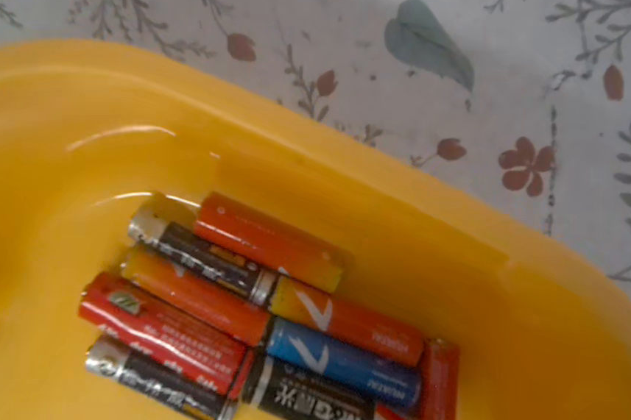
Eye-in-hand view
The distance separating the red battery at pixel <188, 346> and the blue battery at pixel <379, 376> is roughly 5.3 cm.
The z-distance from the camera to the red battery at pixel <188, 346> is 13.1 cm.
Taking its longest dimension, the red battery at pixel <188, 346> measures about 4.5 cm.
